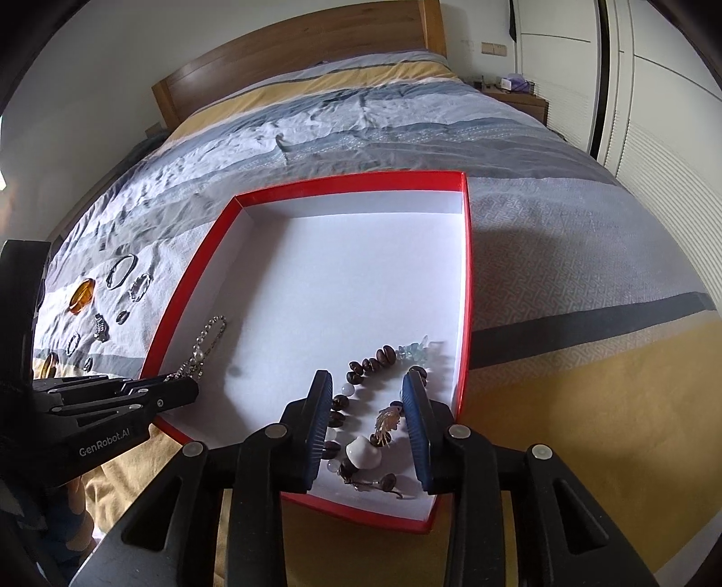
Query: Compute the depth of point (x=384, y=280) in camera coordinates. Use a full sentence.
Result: The distance between the lens and point (x=384, y=280) is 18.4 centimeters.
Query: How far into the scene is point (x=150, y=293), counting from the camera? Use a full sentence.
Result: Point (x=150, y=293) sits 24.3 centimeters from the camera.
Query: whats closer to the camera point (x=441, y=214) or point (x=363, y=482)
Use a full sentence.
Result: From the camera's viewpoint, the closer of point (x=441, y=214) and point (x=363, y=482) is point (x=363, y=482).
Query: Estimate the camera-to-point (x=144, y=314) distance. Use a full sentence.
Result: Seen from the camera, point (x=144, y=314) lies at a depth of 22.4 centimeters.
